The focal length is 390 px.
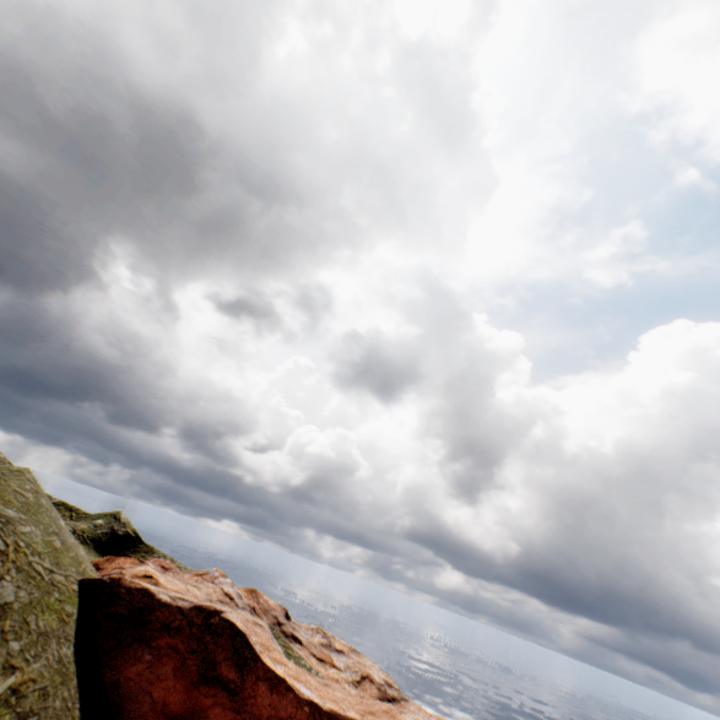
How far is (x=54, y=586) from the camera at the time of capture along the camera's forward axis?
22771 millimetres

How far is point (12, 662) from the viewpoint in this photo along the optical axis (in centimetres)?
1808

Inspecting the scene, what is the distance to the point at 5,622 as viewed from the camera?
18911mm

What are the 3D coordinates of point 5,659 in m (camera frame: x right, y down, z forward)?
(-16.68, 14.04, 17.93)

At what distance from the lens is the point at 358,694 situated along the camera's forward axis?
1569 inches

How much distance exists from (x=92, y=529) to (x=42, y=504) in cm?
1804

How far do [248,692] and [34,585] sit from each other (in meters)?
13.8

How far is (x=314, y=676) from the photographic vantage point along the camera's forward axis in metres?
36.7

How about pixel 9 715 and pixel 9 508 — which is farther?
pixel 9 508

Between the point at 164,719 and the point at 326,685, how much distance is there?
62.5 feet

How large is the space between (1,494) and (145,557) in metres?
21.4

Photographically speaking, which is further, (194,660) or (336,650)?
(336,650)

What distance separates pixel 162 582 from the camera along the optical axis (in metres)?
28.4

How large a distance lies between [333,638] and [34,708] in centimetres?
3506

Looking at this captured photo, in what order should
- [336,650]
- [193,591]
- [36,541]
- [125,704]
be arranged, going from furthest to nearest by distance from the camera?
1. [336,650]
2. [193,591]
3. [36,541]
4. [125,704]

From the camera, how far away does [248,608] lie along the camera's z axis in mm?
37541

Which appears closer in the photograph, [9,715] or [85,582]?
[9,715]

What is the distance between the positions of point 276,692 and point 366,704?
15598mm

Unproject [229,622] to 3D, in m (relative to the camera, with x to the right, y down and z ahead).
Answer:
(-8.62, 17.20, 25.53)

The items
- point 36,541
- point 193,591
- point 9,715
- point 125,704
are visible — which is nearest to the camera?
point 9,715

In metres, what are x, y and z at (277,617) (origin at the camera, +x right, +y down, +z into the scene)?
(-8.83, 27.16, 41.26)

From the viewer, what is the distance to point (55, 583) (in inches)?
906

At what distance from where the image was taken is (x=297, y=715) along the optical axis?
78.0ft
